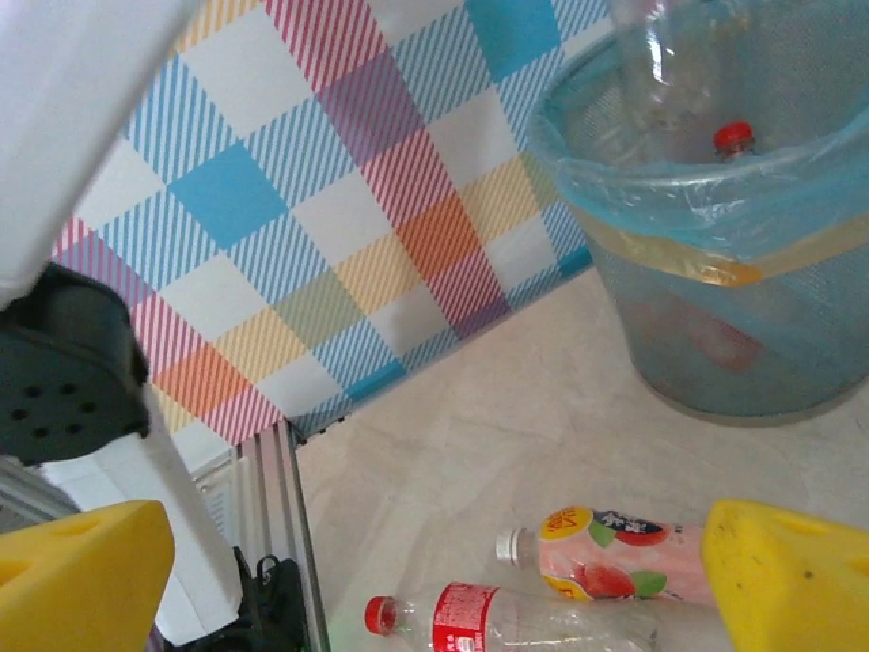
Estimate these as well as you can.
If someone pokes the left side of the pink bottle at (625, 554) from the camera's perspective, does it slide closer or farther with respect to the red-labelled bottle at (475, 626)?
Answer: Farther
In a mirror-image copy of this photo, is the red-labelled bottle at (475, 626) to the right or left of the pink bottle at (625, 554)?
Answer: Right
